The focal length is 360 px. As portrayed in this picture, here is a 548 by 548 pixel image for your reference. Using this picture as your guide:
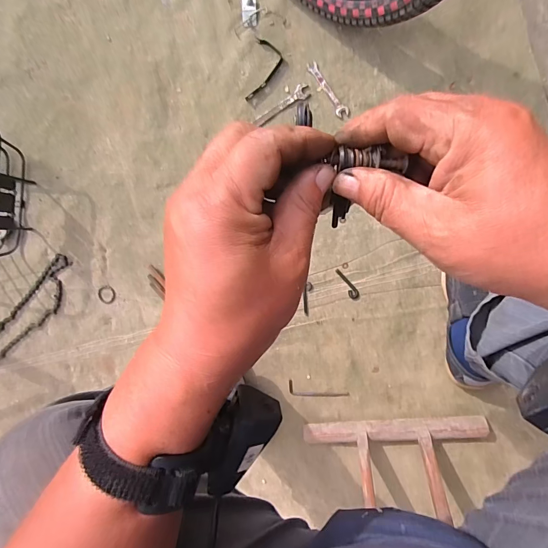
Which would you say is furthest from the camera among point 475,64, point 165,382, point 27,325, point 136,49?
point 27,325

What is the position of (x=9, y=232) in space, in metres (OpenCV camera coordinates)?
(-0.525, -0.082, 0.716)

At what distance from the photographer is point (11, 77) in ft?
2.325

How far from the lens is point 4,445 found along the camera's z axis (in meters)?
0.276

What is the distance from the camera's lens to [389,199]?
18.0 centimetres

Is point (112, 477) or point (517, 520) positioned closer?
point (112, 477)

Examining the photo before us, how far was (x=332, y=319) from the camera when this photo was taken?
683mm

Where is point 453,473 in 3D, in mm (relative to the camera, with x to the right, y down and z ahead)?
(314, 350, 631)

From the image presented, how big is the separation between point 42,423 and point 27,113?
669 millimetres

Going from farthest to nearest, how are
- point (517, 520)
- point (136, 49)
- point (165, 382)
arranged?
point (136, 49) → point (517, 520) → point (165, 382)

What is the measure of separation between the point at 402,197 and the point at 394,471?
663 millimetres

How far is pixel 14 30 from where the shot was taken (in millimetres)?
705

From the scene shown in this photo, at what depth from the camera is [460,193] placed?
0.161 meters

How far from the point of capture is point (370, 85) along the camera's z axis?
25.28 inches

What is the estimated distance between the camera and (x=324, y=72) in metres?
0.652

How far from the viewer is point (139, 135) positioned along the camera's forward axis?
2.284ft

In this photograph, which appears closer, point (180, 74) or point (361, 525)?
point (361, 525)

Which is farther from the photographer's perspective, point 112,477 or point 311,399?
point 311,399

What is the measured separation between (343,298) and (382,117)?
52.2 cm

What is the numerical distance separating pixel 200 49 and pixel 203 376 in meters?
0.696

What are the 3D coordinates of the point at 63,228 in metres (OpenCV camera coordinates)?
(-0.423, -0.091, 0.723)

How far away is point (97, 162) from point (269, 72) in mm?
375

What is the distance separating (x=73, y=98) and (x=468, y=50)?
28.77 inches
